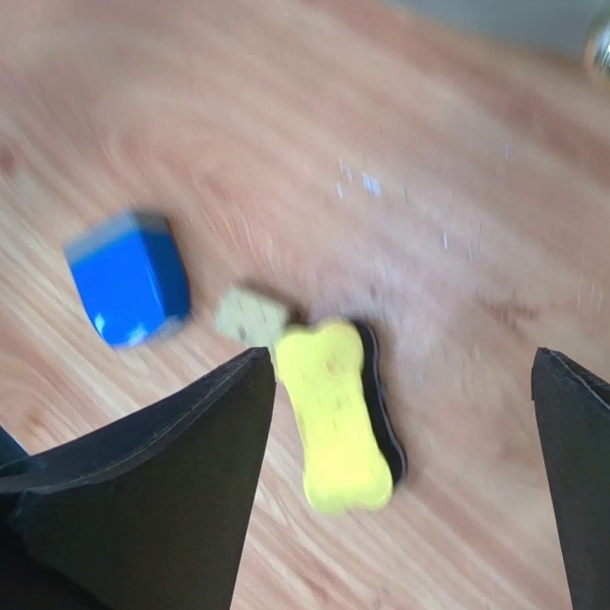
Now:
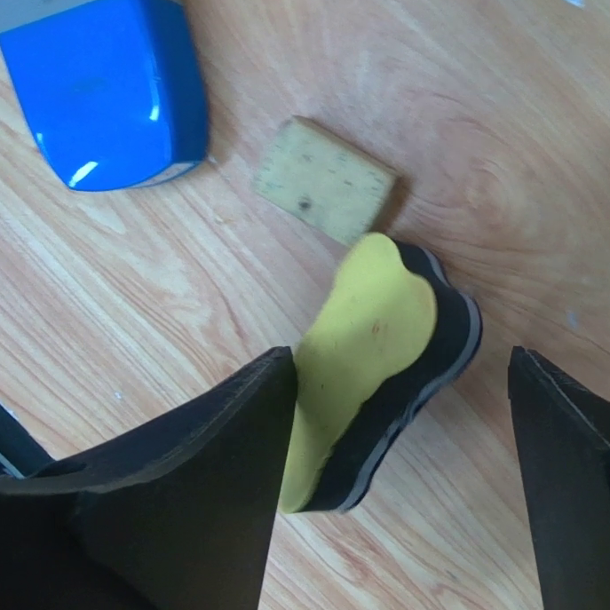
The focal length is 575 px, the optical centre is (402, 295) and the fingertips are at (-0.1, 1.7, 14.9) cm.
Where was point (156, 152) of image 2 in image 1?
[156, 316]
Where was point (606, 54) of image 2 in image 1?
[400, 215]
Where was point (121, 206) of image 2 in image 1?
[146, 356]
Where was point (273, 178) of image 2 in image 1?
[224, 320]
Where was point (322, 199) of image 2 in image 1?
[250, 327]
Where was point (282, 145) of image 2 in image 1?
[227, 299]
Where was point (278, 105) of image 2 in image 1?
[226, 277]
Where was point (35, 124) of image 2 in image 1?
[91, 310]
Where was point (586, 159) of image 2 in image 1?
[403, 275]
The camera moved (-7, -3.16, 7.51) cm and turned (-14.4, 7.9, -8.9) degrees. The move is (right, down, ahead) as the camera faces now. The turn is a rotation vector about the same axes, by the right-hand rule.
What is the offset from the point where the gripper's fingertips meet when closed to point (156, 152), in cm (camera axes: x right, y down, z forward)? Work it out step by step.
Match in image 1: (156, 316)
Lens distortion: small
With the camera's turn undone = (156, 316) rotated by (14.4, -7.9, 8.9) degrees = (57, 116)
Shift in x = 57 − 156 = -99 px
Pixels from centre = 57 − 402 = -345 px
Depth = (focal length × move right − pixels from centre × move ahead) ÷ shift = (575 × (-7) − (-345) × 7.51) ÷ (-99) = (-4025 − (-2590.95)) ÷ (-99) = -1434.05 ÷ (-99) = 14.5 cm
Right of the camera = (x − centre x) × depth ÷ focal length = (156 − 402) × 14.5 ÷ 575 = -6.2 cm
Down from the camera = (y − centre y) × depth ÷ focal length = (152 − 295) × 14.5 ÷ 575 = -3.6 cm
From the fingertips = (right, down, depth) − fingertips = (-6.2, -3.6, 14.5) − (-0.1, 1.7, 14.9) = (-6.1, -5.3, -0.4) cm
Between the fingers? no
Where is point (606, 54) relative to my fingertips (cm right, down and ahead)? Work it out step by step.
Match in image 1: (400, 215)
Lens distortion: small
With the camera's turn undone = (400, 215) rotated by (14.4, -7.9, 8.9) degrees = (342, 52)
Shift in x = 342 − 606 = -264 px
Pixels from centre = 342 − 402 = -60 px
Depth = (focal length × move right − pixels from centre × move ahead) ÷ shift = (575 × (-7) − (-60) × 7.51) ÷ (-264) = (-4025 − (-450.6)) ÷ (-264) = -3574.4 ÷ (-264) = 13.5 cm
Right of the camera = (x − centre x) × depth ÷ focal length = (606 − 402) × 13.5 ÷ 575 = 4.8 cm
Down from the camera = (y − centre y) × depth ÷ focal length = (54 − 295) × 13.5 ÷ 575 = -5.7 cm
From the fingertips = (right, down, depth) − fingertips = (4.8, -5.7, 13.5) − (-0.1, 1.7, 14.9) = (4.9, -7.4, -1.4) cm
Between the fingers? no
